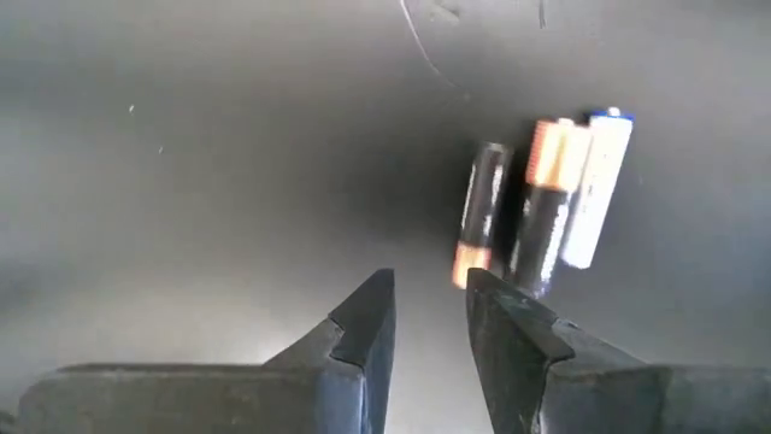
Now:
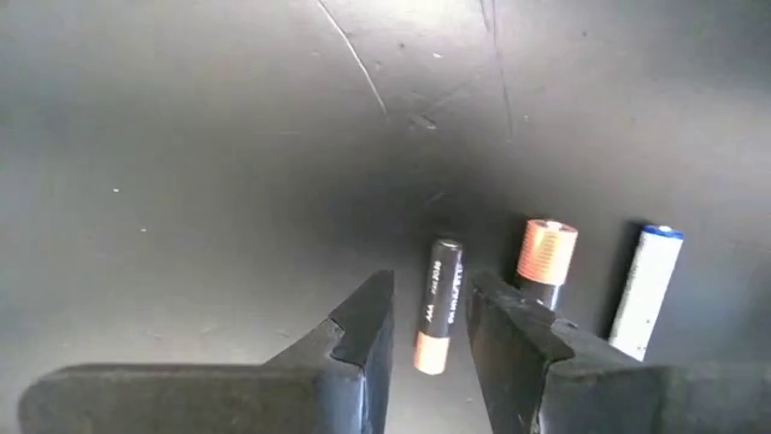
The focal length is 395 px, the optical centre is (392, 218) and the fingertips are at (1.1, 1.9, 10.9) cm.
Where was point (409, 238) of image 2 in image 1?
[441, 146]
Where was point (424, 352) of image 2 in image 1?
[462, 264]
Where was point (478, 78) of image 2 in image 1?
out of view
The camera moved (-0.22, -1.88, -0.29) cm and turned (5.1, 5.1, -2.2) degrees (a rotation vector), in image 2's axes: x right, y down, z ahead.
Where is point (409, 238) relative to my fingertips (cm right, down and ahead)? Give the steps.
Same point in image 1: (441, 146)
Lens distortion: small
Without the rotation = (441, 146) rotated by (-5.1, -5.1, 2.2) degrees = (407, 183)
Disparity in y = 183 - 238 = -55 px
Pixels from centre = 183 - 218 = -35 px
Depth = (focal length * move down - pixels from centre * move ahead) / disparity = (395 * (-1.88) - (-35) * (-0.29)) / (-55) = (-742.6 - 10.15) / (-55) = -752.75 / (-55) = 13.7 cm
Right of the camera = (x - centre x) * depth / focal length = (409 - 392) * 13.7 / 395 = 0.6 cm
Down from the camera = (y - centre y) * depth / focal length = (238 - 218) * 13.7 / 395 = 0.7 cm
Offset = (right, down, depth) - fingertips = (0.6, 0.7, 13.7) - (1.1, 1.9, 10.9) = (-0.5, -1.2, 2.8) cm
If I closed now, would that point be between the fingertips? no
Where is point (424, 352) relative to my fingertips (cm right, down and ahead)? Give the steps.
Same point in image 1: (462, 264)
Lens distortion: small
Without the rotation = (462, 264) rotated by (-5.1, -5.1, 2.2) degrees = (424, 301)
Disparity in y = 301 - 352 = -51 px
Pixels from centre = 301 - 218 = 83 px
Depth = (focal length * move down - pixels from centre * move ahead) / disparity = (395 * (-1.88) - 83 * (-0.29)) / (-51) = (-742.6 - (-24.07)) / (-51) = -718.53 / (-51) = 14.1 cm
Right of the camera = (x - centre x) * depth / focal length = (424 - 392) * 14.1 / 395 = 1.1 cm
Down from the camera = (y - centre y) * depth / focal length = (352 - 218) * 14.1 / 395 = 4.8 cm
Offset = (right, down, depth) - fingertips = (1.1, 4.8, 14.1) - (1.1, 1.9, 10.9) = (0.0, 2.9, 3.2) cm
If I closed now, would that point be between the fingertips? no
